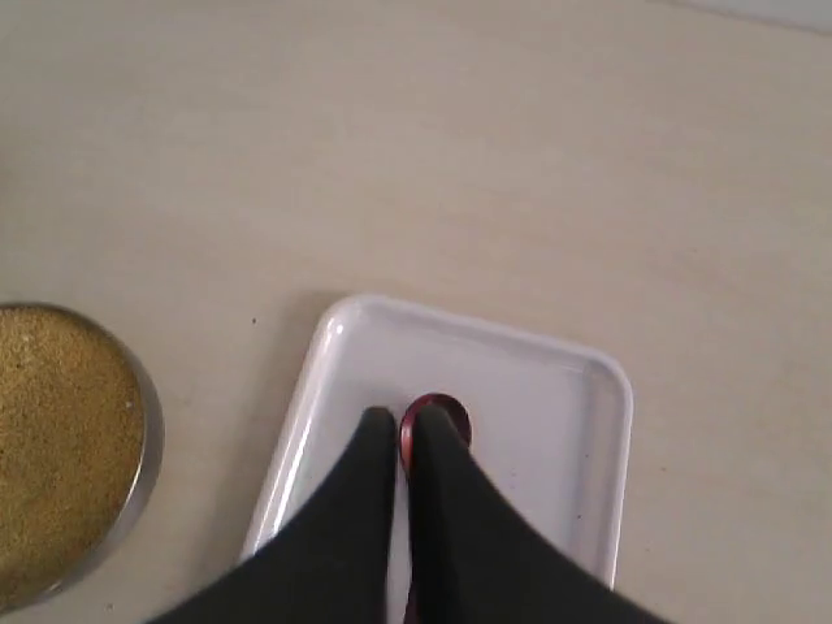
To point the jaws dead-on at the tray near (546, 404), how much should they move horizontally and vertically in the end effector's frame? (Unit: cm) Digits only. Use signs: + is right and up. [9, -14]
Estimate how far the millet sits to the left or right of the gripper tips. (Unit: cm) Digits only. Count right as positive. -18
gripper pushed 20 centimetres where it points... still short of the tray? yes
